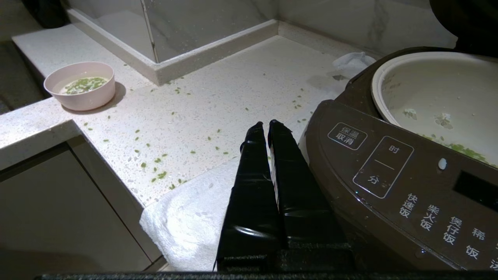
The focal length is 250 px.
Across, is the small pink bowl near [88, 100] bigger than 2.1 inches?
Yep
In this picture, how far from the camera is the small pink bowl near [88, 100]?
46.2 centimetres
